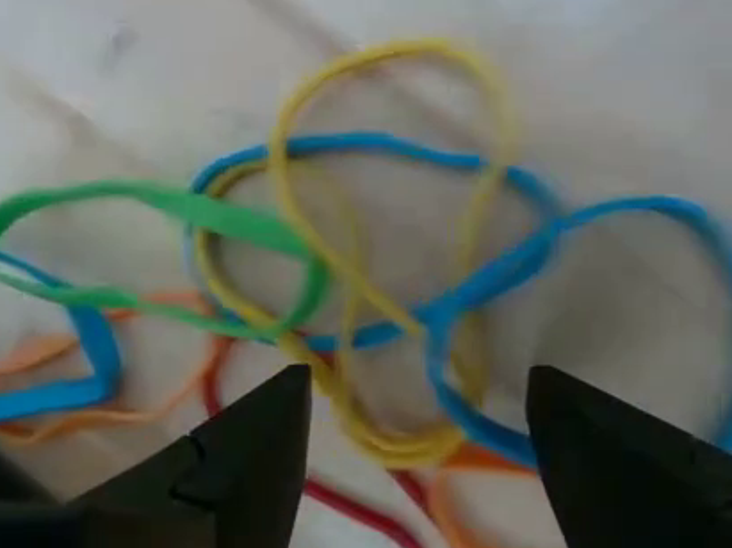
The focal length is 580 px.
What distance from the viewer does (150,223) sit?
0.410 feet

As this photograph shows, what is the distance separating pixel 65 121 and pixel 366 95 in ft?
0.217

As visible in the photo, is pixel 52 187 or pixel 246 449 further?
pixel 52 187

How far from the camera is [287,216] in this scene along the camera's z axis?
0.378 ft

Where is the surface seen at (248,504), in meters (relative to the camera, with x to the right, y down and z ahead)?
(-0.014, 0.028, 0.069)

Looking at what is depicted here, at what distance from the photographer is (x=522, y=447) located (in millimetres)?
114

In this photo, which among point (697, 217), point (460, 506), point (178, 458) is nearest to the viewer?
point (178, 458)

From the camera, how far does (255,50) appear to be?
11.1 cm

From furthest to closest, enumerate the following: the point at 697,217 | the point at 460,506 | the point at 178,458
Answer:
the point at 460,506
the point at 697,217
the point at 178,458

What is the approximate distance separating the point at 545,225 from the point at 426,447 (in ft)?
0.165

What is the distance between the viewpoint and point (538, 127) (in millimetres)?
103

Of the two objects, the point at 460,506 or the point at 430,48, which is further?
the point at 460,506

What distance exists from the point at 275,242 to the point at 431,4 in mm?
53

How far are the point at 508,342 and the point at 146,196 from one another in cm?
8.1

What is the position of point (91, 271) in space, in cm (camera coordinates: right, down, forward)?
(-6.2, -0.1, 13.1)

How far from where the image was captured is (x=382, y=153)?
110 millimetres

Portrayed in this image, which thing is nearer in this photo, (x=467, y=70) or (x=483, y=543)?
(x=467, y=70)

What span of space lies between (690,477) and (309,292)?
75 mm

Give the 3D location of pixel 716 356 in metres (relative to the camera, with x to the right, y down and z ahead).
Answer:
(0.064, 0.015, 0.105)

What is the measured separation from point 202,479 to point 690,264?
8.8 centimetres

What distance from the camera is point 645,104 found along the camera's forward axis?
9.8cm

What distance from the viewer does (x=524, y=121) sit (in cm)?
10.3

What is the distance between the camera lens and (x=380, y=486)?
0.418ft
